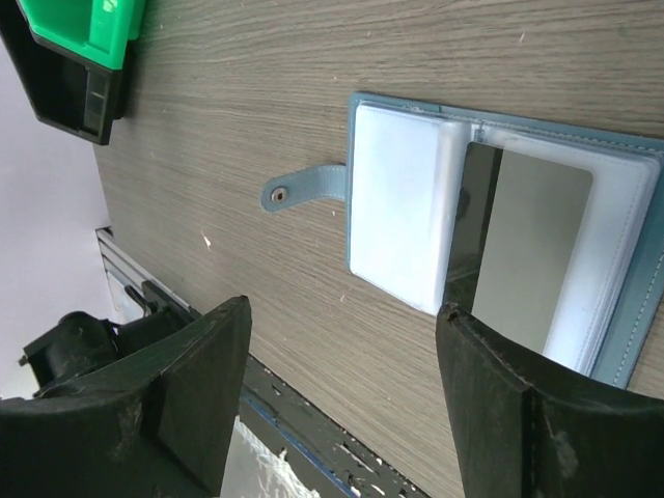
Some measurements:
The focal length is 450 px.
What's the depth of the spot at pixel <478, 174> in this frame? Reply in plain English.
In camera coordinates, the spot at pixel <478, 174> has a depth of 7.2 inches.
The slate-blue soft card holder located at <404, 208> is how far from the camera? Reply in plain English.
The distance between the lens and the slate-blue soft card holder located at <404, 208> is 8.7 inches.
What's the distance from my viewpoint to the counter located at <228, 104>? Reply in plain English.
In this image, the depth of the counter located at <228, 104> is roughly 13.1 inches.
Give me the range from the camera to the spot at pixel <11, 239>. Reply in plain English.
Measured from the camera, the spot at pixel <11, 239> is 26.4 inches away.
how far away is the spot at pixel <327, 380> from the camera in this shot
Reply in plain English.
From where the picture was taken, the spot at pixel <327, 380> is about 13.5 inches away.
